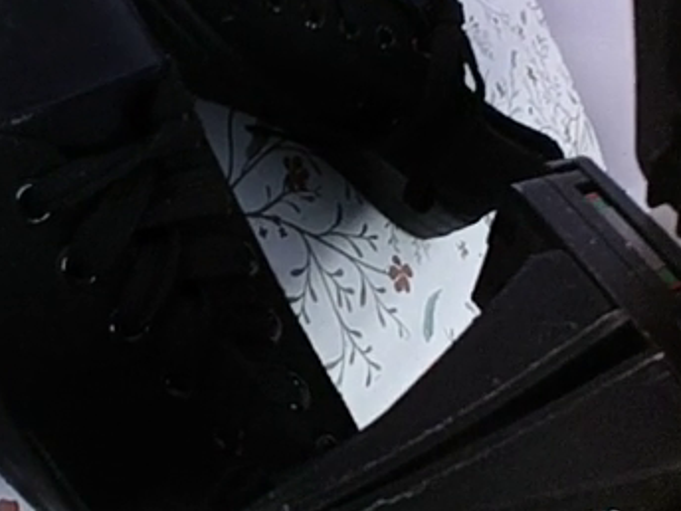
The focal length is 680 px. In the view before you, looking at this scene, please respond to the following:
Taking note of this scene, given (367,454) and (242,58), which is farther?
(242,58)

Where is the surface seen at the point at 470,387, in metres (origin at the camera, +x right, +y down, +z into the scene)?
(0.022, 0.022, 0.111)

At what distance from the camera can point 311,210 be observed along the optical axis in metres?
0.261

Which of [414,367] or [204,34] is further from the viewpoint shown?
[414,367]

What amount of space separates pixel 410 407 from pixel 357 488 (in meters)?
0.016

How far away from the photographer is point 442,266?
0.335 meters

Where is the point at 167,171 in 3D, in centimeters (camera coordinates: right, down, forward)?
(-3.8, -1.8, 14.4)

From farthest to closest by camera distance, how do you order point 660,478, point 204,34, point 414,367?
point 414,367 → point 204,34 → point 660,478

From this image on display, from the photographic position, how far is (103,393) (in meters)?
0.133

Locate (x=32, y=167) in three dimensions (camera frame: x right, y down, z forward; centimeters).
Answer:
(-6.2, -1.7, 12.5)

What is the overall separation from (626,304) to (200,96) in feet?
0.522

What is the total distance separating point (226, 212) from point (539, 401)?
0.081 metres

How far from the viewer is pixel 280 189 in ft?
0.816

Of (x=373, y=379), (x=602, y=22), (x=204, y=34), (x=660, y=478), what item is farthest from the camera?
(x=602, y=22)

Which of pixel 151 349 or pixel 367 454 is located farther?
pixel 151 349

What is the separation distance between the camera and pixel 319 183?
0.885 feet

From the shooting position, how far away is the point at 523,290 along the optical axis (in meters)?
0.122

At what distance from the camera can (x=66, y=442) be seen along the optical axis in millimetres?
128

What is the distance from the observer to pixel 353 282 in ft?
0.893

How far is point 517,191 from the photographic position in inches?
5.40

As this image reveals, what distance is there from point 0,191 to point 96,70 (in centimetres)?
3.6

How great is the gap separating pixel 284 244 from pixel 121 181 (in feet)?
0.367

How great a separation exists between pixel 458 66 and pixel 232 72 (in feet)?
0.273
